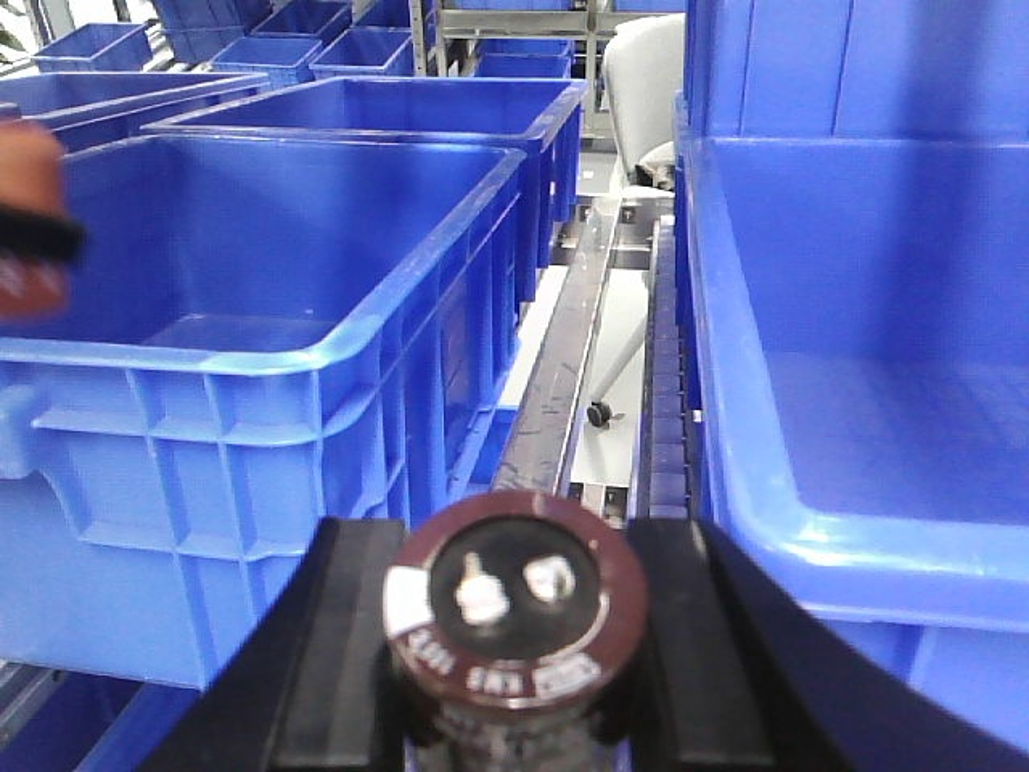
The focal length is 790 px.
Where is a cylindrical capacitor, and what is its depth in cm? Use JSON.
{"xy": [516, 615], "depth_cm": 8.6}
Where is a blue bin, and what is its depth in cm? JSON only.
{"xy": [155, 441], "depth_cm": 26.2}
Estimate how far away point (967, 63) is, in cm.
51.8
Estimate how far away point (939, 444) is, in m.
0.489
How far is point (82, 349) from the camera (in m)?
0.253
